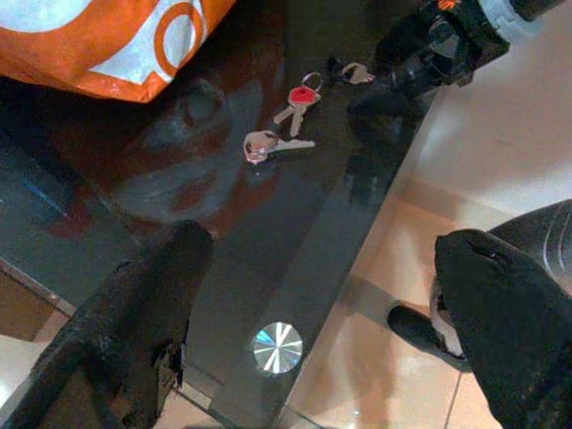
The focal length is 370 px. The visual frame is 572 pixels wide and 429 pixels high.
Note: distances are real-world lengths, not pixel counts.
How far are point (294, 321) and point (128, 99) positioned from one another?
21.7 centimetres

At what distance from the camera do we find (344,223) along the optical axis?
0.801 feet

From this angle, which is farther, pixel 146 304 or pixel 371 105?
pixel 371 105

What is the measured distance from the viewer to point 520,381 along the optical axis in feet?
0.216

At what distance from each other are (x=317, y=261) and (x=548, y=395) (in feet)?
0.570

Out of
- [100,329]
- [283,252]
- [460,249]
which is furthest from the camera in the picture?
[283,252]

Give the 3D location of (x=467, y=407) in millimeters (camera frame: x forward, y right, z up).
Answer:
(657, 327, -352)

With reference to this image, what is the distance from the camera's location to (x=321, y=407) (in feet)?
2.199

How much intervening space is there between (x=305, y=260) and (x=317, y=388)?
1.772ft

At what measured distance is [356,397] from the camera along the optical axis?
675 millimetres

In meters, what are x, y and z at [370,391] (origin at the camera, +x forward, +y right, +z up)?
(0.678, 0.154, -0.333)

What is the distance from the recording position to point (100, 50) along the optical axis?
25.4 centimetres

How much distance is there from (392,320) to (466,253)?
68.7 centimetres

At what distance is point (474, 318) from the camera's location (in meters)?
0.081

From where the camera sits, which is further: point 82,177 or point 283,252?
point 82,177

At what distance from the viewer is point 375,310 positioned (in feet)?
2.423

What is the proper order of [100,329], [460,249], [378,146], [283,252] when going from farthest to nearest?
[378,146] > [283,252] > [460,249] > [100,329]

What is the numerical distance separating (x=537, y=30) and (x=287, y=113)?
0.166 metres

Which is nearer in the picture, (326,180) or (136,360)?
(136,360)

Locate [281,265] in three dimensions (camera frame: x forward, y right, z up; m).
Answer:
(0.233, -0.004, -0.033)

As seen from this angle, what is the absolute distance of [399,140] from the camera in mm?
271

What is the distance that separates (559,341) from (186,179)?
243 mm

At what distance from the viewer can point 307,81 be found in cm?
30.2
